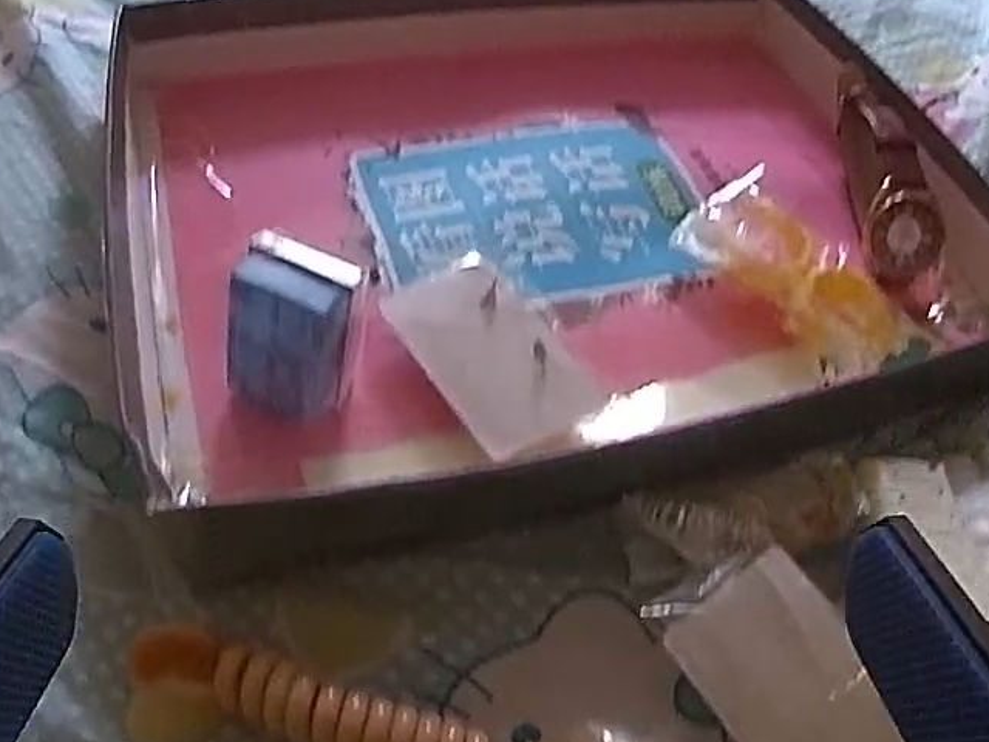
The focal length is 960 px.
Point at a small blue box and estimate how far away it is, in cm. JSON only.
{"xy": [288, 316], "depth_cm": 23.9}
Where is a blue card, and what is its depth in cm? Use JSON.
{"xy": [572, 212], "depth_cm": 33.2}
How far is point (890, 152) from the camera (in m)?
0.324
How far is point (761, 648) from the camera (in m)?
0.203
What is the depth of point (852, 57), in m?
0.385
